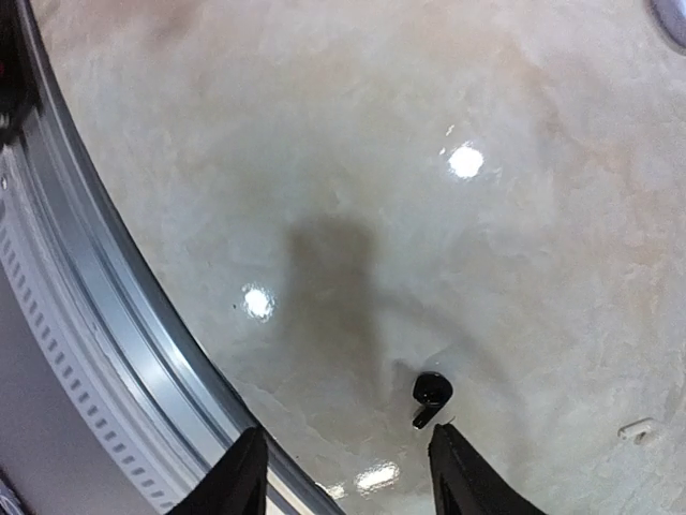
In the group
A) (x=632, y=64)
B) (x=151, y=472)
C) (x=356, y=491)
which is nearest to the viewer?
(x=632, y=64)

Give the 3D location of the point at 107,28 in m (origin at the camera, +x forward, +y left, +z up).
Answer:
(0.166, 0.150, 0.144)

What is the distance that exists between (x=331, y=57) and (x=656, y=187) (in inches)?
6.75

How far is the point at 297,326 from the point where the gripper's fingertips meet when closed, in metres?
0.082

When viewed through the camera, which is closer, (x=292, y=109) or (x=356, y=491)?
(x=292, y=109)

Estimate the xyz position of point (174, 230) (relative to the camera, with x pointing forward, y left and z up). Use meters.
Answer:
(0.173, 0.087, 0.013)

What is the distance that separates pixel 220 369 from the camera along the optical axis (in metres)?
0.179

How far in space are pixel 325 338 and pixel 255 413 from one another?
0.061 meters

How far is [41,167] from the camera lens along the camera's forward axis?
0.608 feet

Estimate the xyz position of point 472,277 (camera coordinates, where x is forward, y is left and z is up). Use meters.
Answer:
(0.154, -0.056, -0.009)

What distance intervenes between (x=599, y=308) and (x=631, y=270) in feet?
0.084

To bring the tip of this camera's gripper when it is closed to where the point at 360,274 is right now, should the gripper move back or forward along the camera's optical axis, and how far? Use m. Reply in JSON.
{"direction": "forward", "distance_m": 0.068}

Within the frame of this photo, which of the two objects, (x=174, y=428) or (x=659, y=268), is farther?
(x=174, y=428)

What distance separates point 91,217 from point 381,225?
6.66 inches

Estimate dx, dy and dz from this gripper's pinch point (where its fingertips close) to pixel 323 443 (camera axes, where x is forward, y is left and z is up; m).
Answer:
(0.082, 0.012, -0.046)

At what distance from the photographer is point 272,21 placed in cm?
15.2

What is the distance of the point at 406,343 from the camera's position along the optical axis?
6.38 inches

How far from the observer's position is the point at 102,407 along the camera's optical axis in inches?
7.80

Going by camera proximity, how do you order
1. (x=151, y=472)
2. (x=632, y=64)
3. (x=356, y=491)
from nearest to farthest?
(x=632, y=64)
(x=356, y=491)
(x=151, y=472)

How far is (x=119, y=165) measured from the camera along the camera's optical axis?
174 millimetres

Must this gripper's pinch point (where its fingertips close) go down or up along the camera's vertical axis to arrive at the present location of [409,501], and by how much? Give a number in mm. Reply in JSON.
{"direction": "down", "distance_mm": 87}

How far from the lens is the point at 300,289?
0.546 feet

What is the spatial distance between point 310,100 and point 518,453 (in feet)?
0.676

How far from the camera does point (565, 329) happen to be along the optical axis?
5.89 inches

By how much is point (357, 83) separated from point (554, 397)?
0.587ft

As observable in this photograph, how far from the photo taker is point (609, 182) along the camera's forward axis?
138 mm
